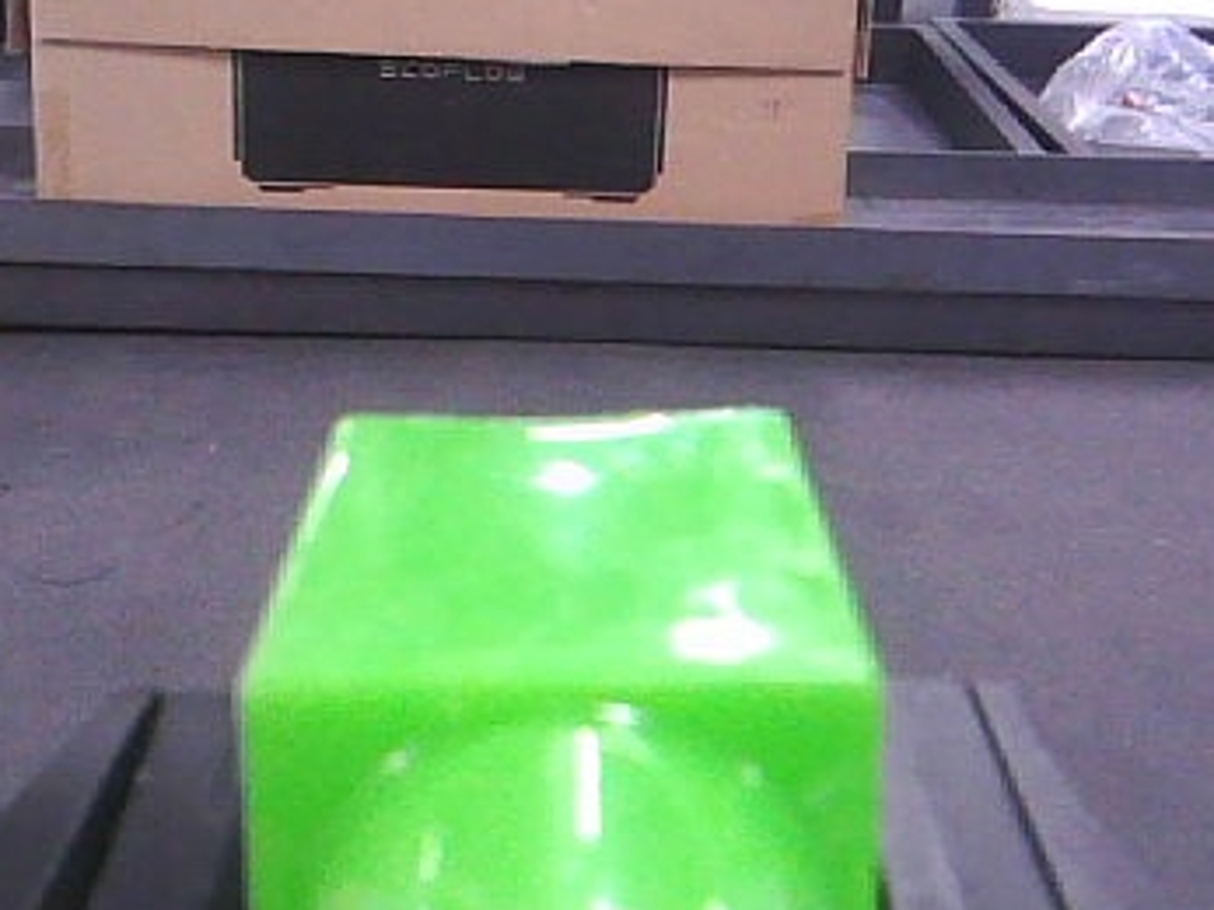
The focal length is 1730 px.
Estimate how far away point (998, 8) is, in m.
2.11
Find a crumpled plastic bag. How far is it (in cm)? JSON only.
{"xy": [1191, 89], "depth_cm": 167.0}
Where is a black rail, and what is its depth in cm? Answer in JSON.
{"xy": [781, 267], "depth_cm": 97.0}
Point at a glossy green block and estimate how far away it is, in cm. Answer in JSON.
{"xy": [561, 561], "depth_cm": 9.4}
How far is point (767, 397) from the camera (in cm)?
93.6
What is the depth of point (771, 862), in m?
0.08
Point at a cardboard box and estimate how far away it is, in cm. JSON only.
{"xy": [449, 22], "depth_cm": 94.0}
